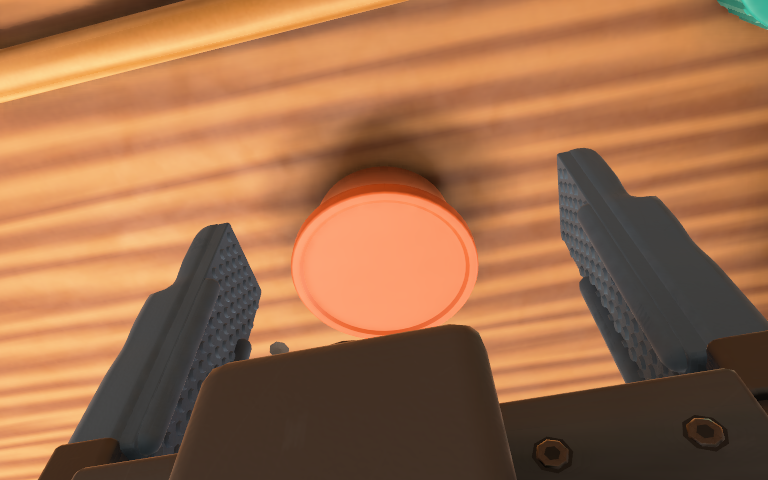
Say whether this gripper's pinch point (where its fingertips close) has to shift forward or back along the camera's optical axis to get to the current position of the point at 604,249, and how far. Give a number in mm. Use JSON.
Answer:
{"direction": "back", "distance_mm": 49}

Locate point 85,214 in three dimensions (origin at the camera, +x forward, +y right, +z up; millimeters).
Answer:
(327, -185, 16)

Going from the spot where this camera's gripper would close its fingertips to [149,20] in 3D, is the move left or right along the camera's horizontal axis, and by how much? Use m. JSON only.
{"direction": "left", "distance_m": 0.113}

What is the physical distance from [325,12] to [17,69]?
152 mm

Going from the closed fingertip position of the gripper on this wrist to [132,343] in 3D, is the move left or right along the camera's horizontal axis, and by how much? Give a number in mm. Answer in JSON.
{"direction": "left", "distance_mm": 60}

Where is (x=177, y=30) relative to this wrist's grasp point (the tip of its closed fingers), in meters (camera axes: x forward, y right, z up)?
(0.087, -0.100, 0.093)

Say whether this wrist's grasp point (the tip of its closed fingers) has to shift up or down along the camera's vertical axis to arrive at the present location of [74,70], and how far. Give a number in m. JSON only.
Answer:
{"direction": "up", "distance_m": 0.078}

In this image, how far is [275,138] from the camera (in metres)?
0.301

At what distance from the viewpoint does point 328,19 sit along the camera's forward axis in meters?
0.249

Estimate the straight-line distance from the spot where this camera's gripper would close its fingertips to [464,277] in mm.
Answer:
148

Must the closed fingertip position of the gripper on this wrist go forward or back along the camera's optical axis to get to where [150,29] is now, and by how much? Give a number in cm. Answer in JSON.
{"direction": "forward", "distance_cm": 8.7}

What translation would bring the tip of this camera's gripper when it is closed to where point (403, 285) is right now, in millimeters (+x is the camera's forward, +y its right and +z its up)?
(143, 7, -30)

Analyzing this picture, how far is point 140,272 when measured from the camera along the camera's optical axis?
353 millimetres

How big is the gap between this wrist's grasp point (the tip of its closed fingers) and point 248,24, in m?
0.145

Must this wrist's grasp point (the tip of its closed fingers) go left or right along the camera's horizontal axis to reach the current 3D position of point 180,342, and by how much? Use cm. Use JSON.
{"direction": "left", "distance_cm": 4.8}

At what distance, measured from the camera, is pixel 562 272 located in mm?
358

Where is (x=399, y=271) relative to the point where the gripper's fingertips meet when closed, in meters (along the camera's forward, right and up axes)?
(0.137, 0.005, -0.021)

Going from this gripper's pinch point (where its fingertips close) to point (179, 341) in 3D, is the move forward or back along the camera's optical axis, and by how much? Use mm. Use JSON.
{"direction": "back", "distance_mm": 43}
